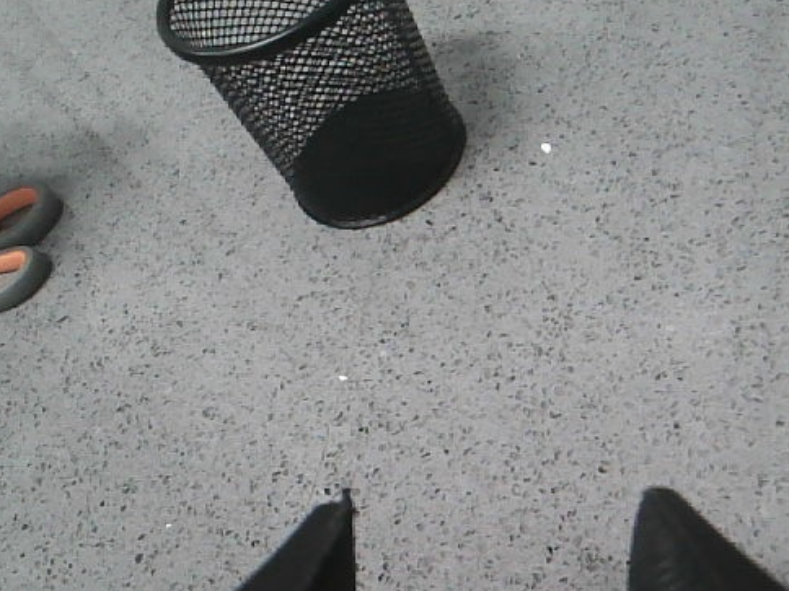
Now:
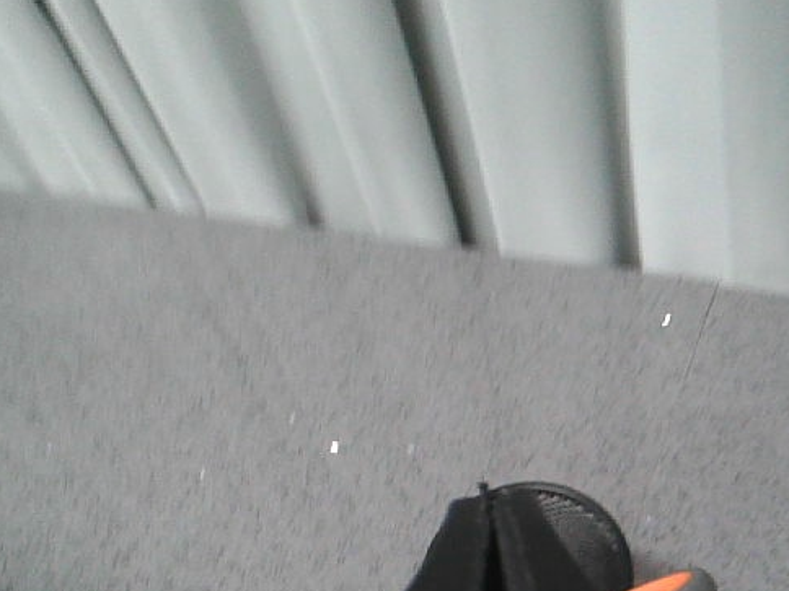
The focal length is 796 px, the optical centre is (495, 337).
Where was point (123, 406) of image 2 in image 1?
out of view
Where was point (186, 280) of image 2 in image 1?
out of view
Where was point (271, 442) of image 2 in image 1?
[55, 79]
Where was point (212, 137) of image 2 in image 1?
out of view
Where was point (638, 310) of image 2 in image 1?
out of view
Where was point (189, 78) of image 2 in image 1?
out of view
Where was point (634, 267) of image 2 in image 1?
out of view
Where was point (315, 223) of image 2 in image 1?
out of view
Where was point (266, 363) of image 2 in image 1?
[39, 20]
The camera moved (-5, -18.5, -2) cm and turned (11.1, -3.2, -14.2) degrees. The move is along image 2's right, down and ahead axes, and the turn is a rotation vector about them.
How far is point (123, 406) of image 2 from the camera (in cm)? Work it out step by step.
Same point in image 1: out of view, so can't triangulate
Depth ~ 59.2 cm
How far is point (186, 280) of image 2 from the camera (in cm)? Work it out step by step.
Same point in image 1: out of view, so can't triangulate
Depth ~ 69.3 cm
